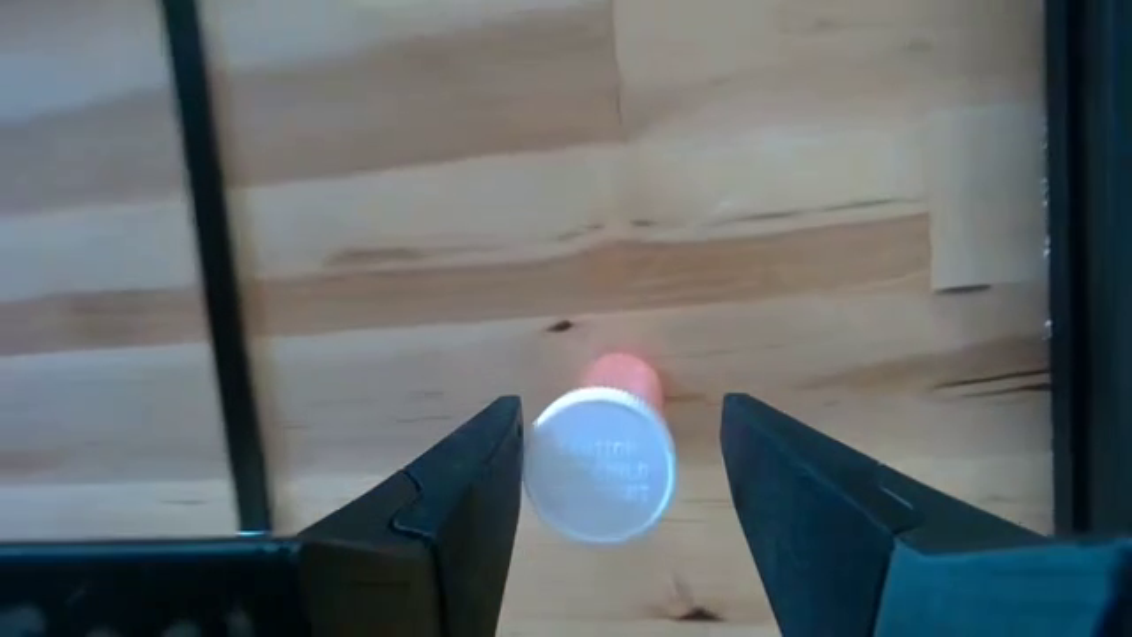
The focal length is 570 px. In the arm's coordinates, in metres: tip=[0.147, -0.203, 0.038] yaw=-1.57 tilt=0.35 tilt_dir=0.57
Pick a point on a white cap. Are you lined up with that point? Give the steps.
White cap: at (598, 459)
Where the gripper would land: (632, 418)
Gap right in the image ≈ -0.005 m
Gap up in the image ≈ -0.005 m
Image right, in the arm's axes = (cos(yaw), sin(yaw)) = (cos(-1.57), sin(-1.57)) = (0.001, -1.000)
Image up, in the arm's axes = (-sin(yaw), cos(yaw)) = (1.000, 0.001)
Move = gap right * image right + gap up * image up = -0.005 * (0.001, -1.000) + (-0.005) * (1.000, 0.001) = (-0.005, 0.005) m
New position = tip + move = (0.147, -0.203) + (-0.005, 0.005) = (0.142, -0.198) m
Length of the move = sqrt((-0.005)^2 + 0.005^2) = 0.007 m
Lined up (within 0.02 m)? 0.007 < 0.02, so yes
